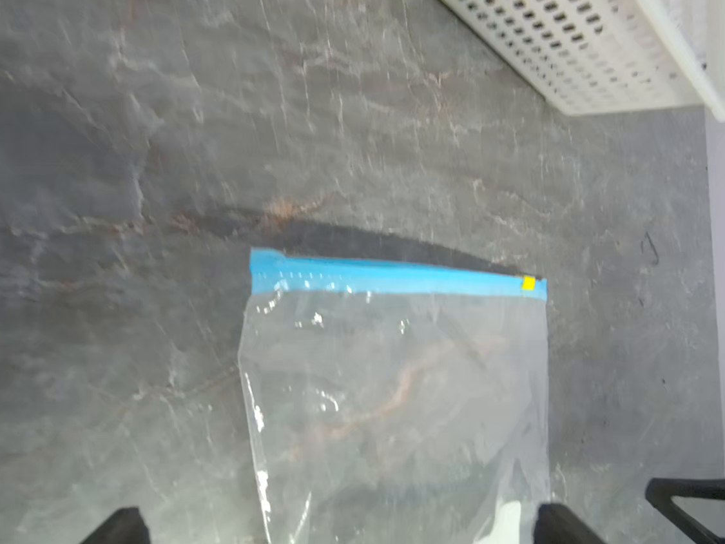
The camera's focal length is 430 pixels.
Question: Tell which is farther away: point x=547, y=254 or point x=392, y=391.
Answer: point x=547, y=254

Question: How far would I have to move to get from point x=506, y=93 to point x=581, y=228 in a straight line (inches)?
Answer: 5.3

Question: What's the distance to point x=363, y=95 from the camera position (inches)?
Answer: 9.7

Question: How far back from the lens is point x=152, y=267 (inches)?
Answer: 6.5

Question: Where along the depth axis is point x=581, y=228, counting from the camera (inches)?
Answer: 15.7

